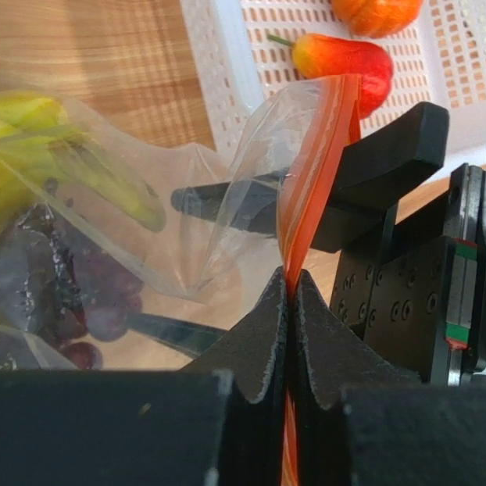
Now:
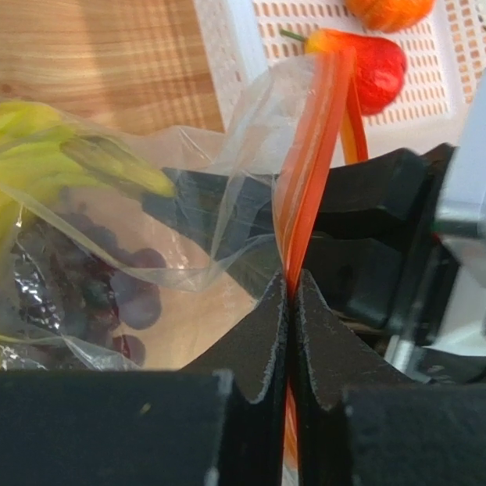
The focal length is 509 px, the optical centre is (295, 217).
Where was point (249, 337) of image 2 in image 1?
on the gripper
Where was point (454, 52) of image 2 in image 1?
[439, 57]
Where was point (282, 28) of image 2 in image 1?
[270, 33]
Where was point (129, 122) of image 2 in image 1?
[116, 127]
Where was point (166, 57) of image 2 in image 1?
[154, 62]
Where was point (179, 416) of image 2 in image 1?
on the gripper
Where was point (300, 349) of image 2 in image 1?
on the gripper
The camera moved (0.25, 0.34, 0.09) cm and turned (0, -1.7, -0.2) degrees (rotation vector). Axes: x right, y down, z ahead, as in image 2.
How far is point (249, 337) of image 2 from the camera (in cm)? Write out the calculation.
In image 1: it moves with the camera, so can't triangulate
Depth: about 9.5 cm
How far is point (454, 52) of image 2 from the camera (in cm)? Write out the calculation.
In image 1: (439, 57)
Lens distortion: small
With the camera's turn undone = (439, 57) rotated by (0, 1.7, 0.2) degrees = (456, 56)
Parallax in y = 56 - 52 = 4 px, too small to triangulate
Depth: about 51.2 cm
